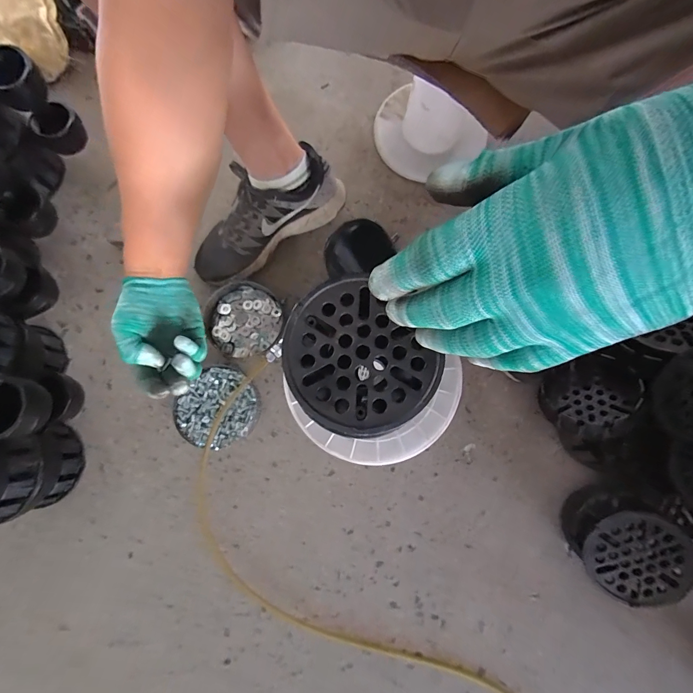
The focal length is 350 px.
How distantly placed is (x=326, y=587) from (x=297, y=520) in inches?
4.27

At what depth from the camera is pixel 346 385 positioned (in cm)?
29.9

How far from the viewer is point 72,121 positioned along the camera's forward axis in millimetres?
587

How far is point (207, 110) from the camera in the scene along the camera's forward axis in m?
0.32

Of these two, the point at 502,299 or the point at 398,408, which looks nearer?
the point at 502,299

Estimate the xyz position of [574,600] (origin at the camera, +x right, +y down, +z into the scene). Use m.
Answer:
(0.334, 0.374, 0.519)

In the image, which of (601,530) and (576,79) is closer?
(576,79)

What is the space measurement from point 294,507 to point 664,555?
52.0cm

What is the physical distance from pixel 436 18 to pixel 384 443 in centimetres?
43.2

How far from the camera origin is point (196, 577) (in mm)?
533

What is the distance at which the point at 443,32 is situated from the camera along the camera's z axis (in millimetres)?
378

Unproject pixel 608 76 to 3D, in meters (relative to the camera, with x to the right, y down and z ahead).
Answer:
(0.223, -0.230, 0.316)

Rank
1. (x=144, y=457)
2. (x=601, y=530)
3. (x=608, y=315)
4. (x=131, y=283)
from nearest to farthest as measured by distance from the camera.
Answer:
(x=608, y=315) < (x=131, y=283) < (x=601, y=530) < (x=144, y=457)

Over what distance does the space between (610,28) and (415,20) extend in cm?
17.6

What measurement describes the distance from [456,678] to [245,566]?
1.152 feet

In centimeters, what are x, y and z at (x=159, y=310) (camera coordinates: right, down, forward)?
(-21.5, -4.0, 40.3)

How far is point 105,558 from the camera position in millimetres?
534

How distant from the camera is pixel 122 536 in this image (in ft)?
1.78

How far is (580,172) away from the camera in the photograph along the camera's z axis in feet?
0.42

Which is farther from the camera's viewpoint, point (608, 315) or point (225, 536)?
point (225, 536)

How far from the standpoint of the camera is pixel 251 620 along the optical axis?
0.52 m

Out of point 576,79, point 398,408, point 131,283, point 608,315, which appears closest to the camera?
point 608,315

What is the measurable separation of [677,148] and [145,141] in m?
0.37
